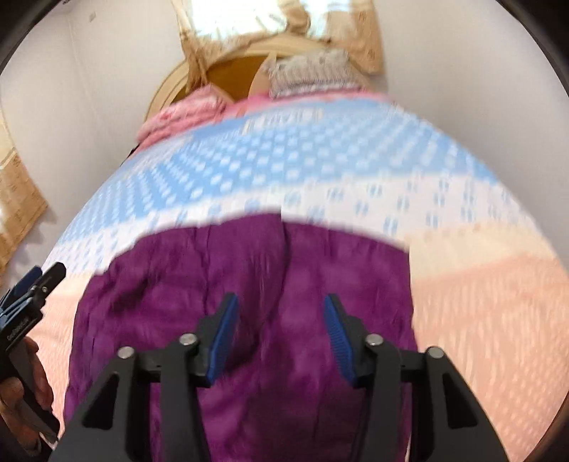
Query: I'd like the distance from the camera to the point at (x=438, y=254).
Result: ~23.7 centimeters
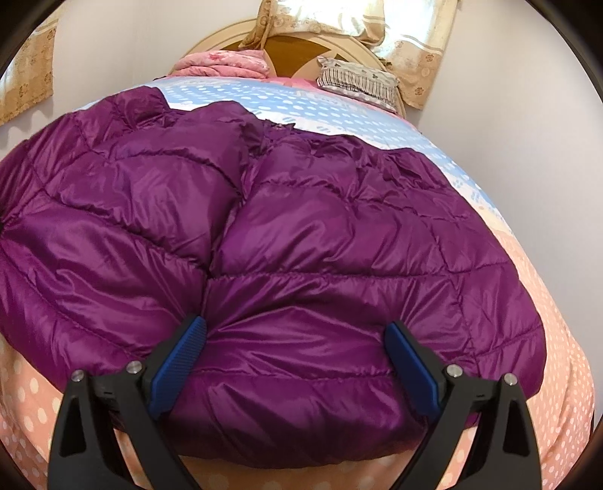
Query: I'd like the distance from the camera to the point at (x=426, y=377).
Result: ~6.7 centimeters
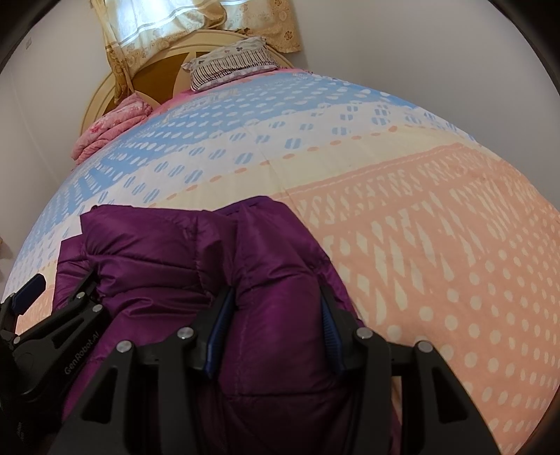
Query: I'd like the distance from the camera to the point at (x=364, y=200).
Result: ~18.2 centimeters
